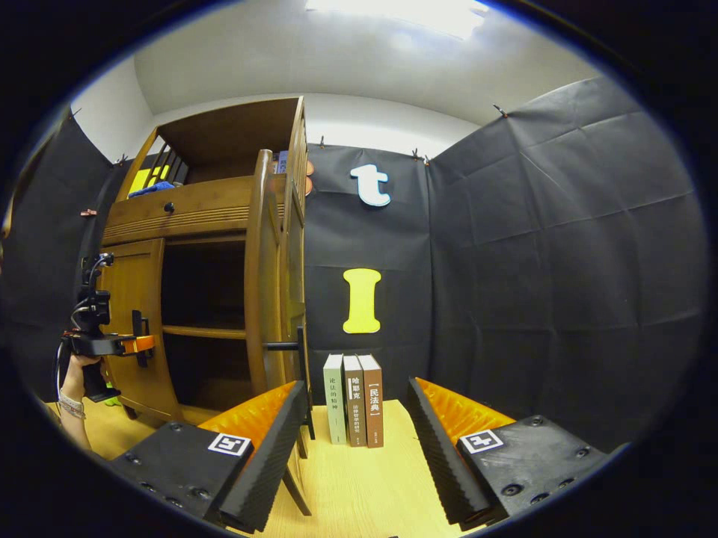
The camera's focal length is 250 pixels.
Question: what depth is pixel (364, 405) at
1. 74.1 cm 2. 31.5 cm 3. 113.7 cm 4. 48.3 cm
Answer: 4

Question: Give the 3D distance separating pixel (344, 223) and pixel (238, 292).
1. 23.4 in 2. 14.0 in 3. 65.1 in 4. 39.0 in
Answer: 1

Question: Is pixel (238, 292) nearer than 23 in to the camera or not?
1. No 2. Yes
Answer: 1

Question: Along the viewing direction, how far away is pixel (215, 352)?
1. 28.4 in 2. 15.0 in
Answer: 1

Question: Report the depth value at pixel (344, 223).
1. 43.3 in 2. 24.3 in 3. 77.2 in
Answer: 1

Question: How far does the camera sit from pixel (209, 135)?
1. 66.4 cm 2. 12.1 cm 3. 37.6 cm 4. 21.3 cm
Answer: 1

